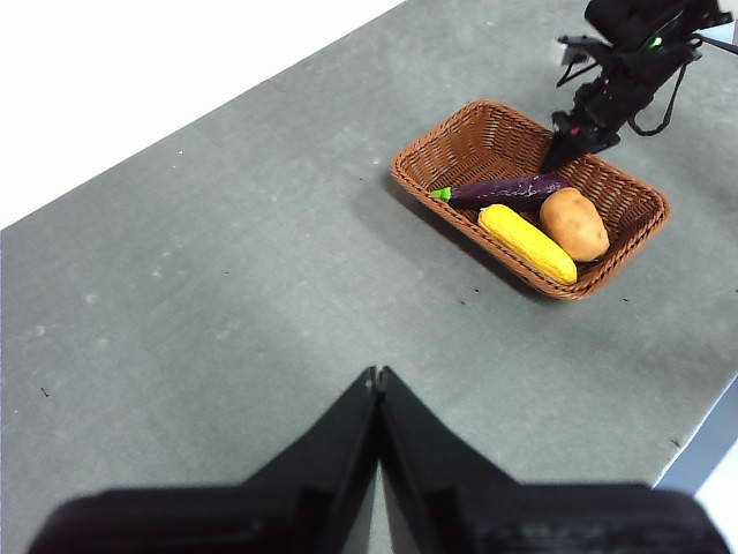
**Question:** How much distance lies between the eggplant located at (501, 188) and the corn cob located at (525, 241), point to point?
**Answer:** My estimate is 9.6 cm.

**Question:** Work out how far the eggplant located at (501, 188) is from the camera's viewpoint.
**Answer:** Somewhere near 65.1 cm.

**Question:** Find the distance between the tuber located at (575, 223) and the camera.
**Answer:** That's 59.2 cm.

**Question:** What's the z-distance of the surface at (125, 440) from the camera?
**Answer:** Roughly 54.3 cm.

**Question:** distance from camera to the corn cob located at (525, 241)?
**Answer:** Its depth is about 58.7 cm.

**Question:** What is the depth value of the surface at (55, 118)?
**Answer:** The surface at (55, 118) sits about 69.1 cm away.

**Question:** how far is it the surface at (593, 478) to the surface at (648, 405)
**Answer:** About 9.9 cm.

